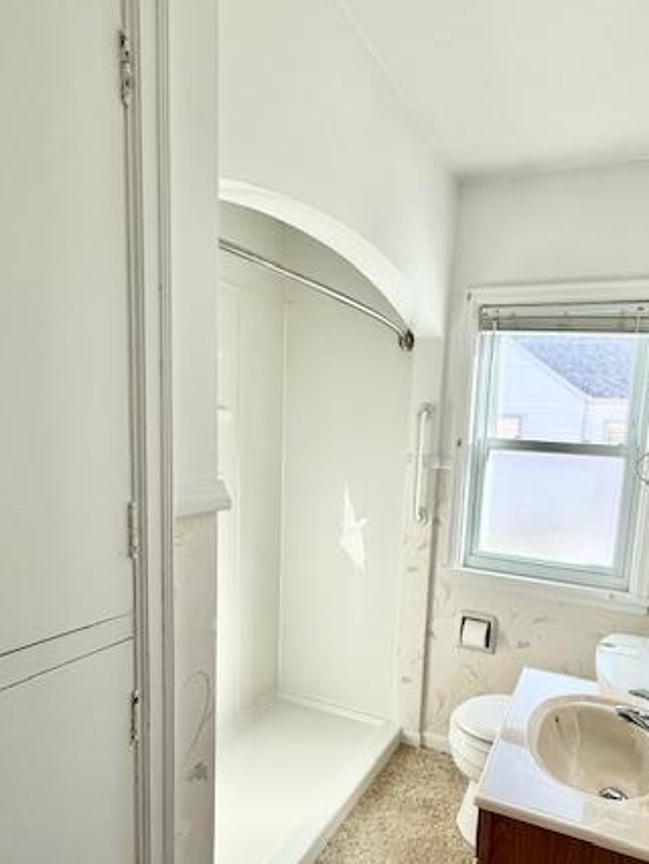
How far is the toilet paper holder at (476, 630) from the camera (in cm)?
256.6
